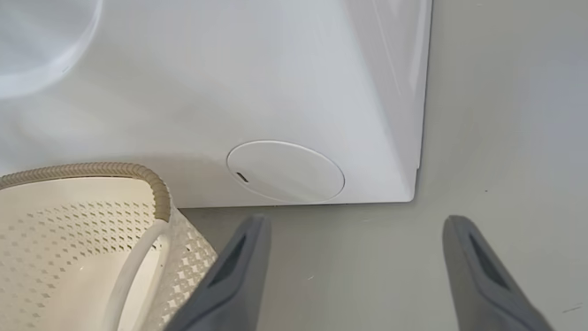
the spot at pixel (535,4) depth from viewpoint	483 millimeters
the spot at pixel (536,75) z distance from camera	431 millimeters
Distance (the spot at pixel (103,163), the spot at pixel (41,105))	68 millimeters
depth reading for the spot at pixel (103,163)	409 millimeters
